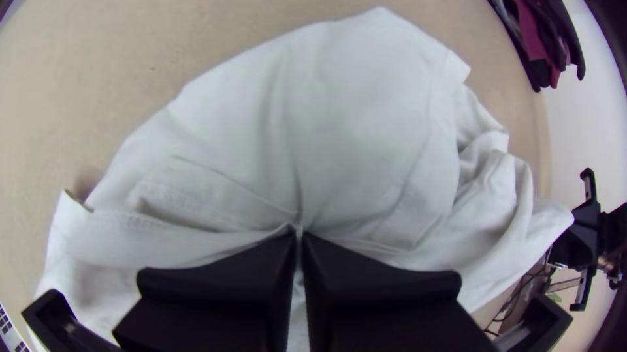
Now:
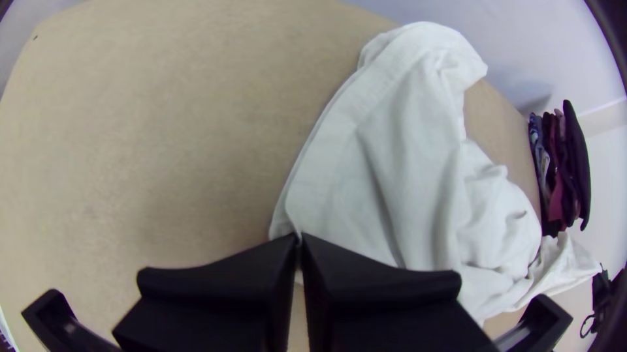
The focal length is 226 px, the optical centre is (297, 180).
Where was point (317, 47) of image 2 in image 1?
out of view
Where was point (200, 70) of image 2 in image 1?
out of view
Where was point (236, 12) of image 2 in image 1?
out of view
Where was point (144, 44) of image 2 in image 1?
out of view
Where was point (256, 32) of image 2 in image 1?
out of view
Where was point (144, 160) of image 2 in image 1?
out of view
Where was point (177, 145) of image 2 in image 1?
out of view
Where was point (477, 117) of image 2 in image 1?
out of view
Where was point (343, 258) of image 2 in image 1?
on the gripper
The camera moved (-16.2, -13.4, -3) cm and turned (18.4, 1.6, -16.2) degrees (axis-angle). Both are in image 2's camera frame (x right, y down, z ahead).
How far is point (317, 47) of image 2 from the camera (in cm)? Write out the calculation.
Same point in image 1: out of view, so can't triangulate
Estimated depth ≈ 14.5 cm
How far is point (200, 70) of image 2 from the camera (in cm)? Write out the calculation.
Same point in image 1: out of view, so can't triangulate
Estimated depth ≈ 11.6 cm
